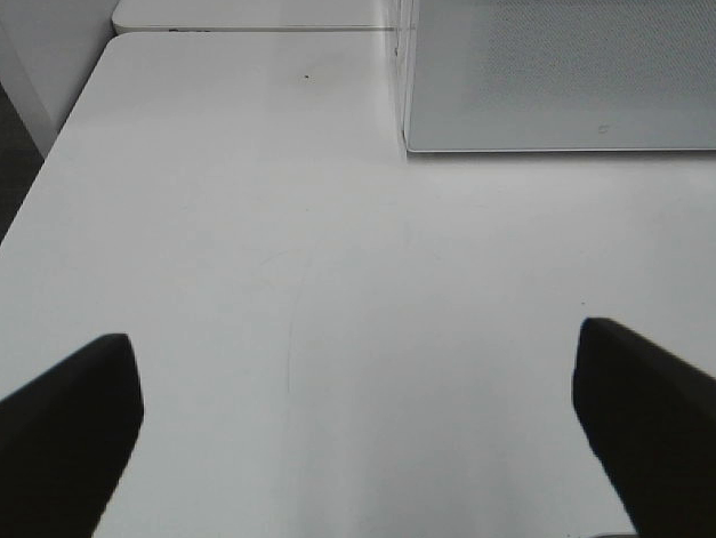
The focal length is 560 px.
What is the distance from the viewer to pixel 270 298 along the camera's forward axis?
17.49 inches

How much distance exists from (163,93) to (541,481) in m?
0.524

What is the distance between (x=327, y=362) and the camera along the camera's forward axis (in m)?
0.410

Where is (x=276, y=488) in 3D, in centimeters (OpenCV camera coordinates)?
(-5.0, 13.5, 35.7)

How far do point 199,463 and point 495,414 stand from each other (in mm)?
196

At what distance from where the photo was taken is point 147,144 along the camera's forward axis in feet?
1.834

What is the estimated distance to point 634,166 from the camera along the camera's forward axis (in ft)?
1.766

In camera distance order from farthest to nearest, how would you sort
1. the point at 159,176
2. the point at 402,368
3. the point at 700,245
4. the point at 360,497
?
the point at 159,176
the point at 700,245
the point at 402,368
the point at 360,497

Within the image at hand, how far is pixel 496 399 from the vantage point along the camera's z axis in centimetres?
39.3

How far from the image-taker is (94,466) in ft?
0.343

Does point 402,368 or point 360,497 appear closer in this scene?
point 360,497

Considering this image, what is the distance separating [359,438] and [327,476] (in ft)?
0.103

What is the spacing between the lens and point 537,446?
0.374 metres

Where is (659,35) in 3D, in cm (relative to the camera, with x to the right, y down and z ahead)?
(23.6, -18.3, 43.7)

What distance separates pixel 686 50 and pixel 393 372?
0.347 metres

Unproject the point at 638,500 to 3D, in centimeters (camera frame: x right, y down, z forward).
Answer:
(5.0, 4.1, 10.3)

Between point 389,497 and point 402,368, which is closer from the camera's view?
point 389,497

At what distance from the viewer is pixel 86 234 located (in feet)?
1.590

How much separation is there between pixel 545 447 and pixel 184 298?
0.282 metres

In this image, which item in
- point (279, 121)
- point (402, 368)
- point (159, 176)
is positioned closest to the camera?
point (402, 368)

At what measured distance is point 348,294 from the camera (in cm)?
44.7

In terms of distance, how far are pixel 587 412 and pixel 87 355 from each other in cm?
9.9
